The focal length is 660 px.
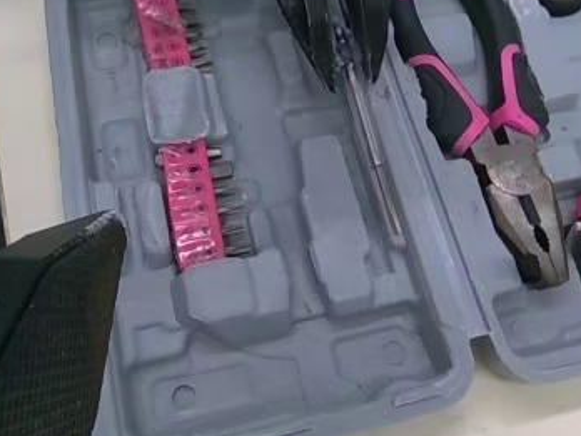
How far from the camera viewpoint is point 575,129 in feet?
0.846

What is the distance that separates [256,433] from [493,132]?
0.143 meters

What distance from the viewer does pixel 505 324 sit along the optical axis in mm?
222

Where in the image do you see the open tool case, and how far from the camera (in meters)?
(336, 356), 0.222 meters

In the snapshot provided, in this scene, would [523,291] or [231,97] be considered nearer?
[523,291]

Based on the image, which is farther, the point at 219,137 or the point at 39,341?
the point at 219,137

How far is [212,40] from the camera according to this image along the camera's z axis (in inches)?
10.35

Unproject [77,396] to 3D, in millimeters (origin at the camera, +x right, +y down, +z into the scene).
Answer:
(-26, 22, 80)

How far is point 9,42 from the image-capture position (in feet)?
0.877

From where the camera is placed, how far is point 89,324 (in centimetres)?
8.6

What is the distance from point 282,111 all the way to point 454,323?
104 mm

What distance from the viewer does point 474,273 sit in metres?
0.219

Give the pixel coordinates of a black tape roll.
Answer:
(556, 2)

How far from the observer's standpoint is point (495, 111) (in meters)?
0.254

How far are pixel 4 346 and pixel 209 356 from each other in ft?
0.523

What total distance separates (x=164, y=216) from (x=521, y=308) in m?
0.127

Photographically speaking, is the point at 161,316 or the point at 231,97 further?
the point at 231,97

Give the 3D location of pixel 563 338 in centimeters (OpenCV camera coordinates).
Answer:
(9.5, 4.2, 22.6)

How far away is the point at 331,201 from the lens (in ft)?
0.749
